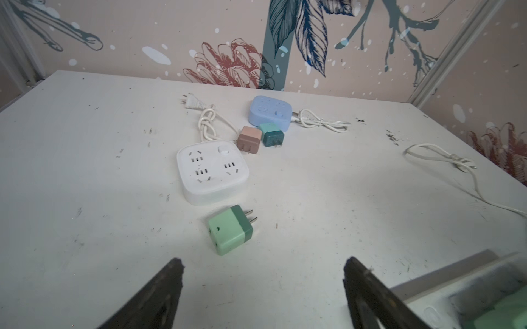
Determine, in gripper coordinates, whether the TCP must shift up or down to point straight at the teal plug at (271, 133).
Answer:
down
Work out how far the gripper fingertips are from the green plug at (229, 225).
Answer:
~0.136 m
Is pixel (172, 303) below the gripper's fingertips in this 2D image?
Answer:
yes
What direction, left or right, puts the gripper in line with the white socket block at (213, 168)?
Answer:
left
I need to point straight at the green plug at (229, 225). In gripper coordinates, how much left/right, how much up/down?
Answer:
left: 0.037 m; down: 0.078 m
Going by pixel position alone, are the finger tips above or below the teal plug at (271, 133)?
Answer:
below
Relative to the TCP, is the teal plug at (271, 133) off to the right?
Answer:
yes
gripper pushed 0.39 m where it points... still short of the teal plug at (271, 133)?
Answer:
no
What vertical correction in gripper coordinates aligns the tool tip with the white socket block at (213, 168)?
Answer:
down: 0.045 m
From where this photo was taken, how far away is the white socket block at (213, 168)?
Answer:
~0.274 m
